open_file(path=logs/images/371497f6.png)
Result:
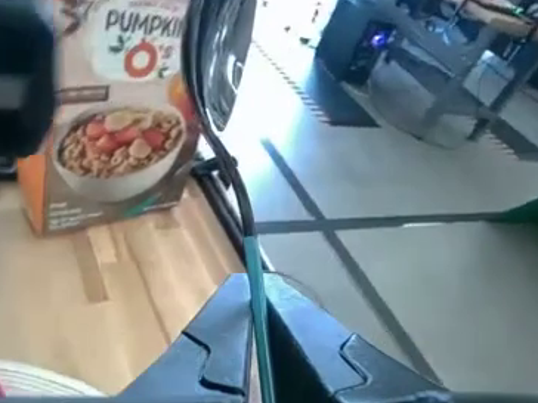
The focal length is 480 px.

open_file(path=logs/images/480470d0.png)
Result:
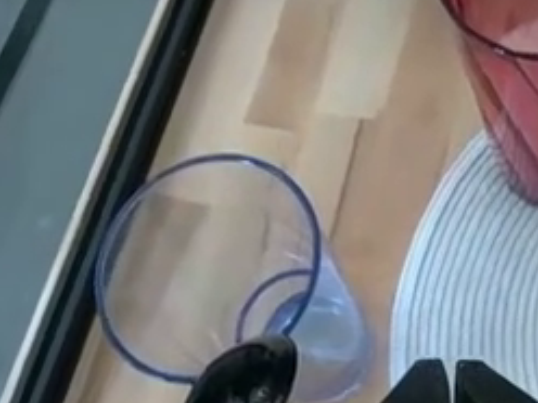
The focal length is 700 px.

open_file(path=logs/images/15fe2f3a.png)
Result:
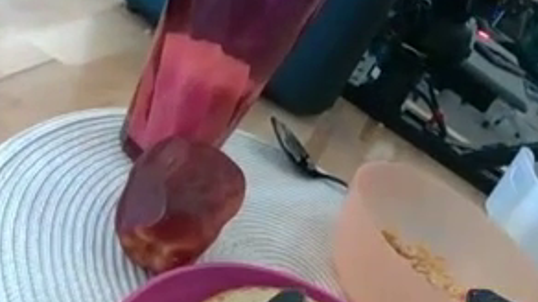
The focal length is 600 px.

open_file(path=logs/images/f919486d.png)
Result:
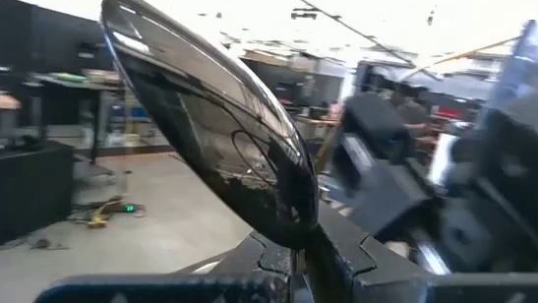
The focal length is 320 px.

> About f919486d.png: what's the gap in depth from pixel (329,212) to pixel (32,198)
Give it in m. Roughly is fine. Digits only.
2.1
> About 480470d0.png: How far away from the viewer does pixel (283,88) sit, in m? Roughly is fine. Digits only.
0.5
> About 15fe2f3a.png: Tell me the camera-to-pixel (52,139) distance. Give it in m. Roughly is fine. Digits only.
0.4
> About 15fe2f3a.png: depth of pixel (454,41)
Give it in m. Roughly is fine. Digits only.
0.7
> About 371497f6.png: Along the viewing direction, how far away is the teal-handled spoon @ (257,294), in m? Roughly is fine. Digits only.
0.1
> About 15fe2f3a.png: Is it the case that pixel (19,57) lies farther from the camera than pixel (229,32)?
Yes
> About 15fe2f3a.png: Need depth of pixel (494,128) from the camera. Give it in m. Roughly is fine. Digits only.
0.8
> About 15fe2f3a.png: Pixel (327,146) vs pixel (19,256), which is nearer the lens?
pixel (19,256)
